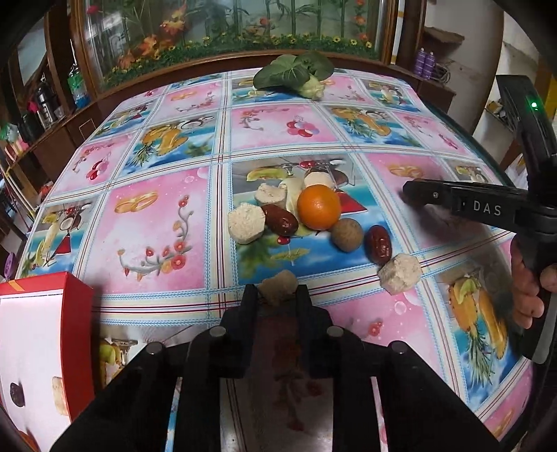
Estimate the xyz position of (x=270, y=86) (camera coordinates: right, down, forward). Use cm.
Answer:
(-1.2, -29.4, 35.1)

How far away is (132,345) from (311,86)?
0.398m

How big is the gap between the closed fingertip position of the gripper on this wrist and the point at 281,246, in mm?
34

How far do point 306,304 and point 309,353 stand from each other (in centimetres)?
3.1

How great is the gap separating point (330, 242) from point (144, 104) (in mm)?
478

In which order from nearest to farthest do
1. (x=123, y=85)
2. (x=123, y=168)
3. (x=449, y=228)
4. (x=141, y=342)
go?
(x=141, y=342), (x=449, y=228), (x=123, y=168), (x=123, y=85)

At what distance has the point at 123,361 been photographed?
0.098m

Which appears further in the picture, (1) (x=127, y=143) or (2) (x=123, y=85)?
(2) (x=123, y=85)

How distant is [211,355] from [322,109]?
341mm

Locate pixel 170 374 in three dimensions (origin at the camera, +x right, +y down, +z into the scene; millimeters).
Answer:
(-41, 54, 63)

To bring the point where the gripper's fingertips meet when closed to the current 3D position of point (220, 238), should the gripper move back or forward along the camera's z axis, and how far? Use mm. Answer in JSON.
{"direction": "forward", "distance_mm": 24}

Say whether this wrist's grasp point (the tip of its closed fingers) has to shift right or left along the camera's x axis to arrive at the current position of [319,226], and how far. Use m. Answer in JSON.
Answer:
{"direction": "right", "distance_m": 0.029}

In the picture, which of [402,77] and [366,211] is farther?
[402,77]

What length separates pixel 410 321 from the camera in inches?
4.54

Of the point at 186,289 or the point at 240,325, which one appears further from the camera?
the point at 186,289

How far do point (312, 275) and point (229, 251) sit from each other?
0.196 ft

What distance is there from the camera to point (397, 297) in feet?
0.414

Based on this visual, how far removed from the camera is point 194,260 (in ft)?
0.472

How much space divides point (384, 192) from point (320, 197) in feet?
0.279

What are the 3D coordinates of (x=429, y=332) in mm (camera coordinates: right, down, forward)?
(106, 67, 109)

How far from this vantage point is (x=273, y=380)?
100 mm

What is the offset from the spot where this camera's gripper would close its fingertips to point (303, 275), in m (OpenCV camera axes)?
(0.018, -0.008, 0.007)

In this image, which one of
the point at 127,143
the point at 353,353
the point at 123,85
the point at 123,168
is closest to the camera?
the point at 353,353

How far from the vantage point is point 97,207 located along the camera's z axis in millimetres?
176

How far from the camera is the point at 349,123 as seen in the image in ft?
0.854

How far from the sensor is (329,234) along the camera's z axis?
0.510 ft

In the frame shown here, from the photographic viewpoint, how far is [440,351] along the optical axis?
0.099 m
